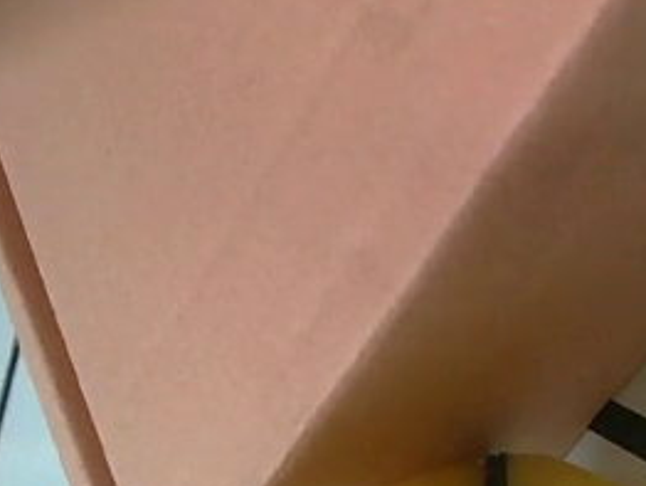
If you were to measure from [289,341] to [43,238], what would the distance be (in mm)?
52

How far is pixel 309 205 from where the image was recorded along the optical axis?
81 mm

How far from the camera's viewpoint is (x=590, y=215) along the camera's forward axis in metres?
0.073

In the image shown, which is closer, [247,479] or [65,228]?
[247,479]

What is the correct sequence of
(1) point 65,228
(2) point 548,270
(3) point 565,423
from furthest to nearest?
(1) point 65,228
(3) point 565,423
(2) point 548,270

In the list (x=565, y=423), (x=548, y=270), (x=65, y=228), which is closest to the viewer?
(x=548, y=270)

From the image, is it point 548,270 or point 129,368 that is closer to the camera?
point 548,270

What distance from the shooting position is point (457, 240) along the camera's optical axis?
69 millimetres

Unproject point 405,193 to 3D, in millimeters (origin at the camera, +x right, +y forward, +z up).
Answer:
(6, 72, 4)

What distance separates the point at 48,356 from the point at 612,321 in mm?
66

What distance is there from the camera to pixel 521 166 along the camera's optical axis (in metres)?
0.065

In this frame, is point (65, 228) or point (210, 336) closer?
point (210, 336)

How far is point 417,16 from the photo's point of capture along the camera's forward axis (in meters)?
0.071

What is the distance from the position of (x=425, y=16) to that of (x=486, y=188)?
14 mm

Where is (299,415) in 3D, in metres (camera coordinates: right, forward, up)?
(-0.002, 0.081, -0.014)

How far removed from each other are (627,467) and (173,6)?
0.066 m

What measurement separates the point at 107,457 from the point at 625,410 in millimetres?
54

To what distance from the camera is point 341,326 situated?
7.7 centimetres

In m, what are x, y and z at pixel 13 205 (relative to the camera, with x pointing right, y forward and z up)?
(-0.039, 0.132, 0.005)

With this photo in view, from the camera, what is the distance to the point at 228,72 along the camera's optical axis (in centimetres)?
9.2

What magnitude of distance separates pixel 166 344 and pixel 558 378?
3.8cm

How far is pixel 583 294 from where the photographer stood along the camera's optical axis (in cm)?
8.1

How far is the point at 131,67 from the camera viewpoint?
10.7cm
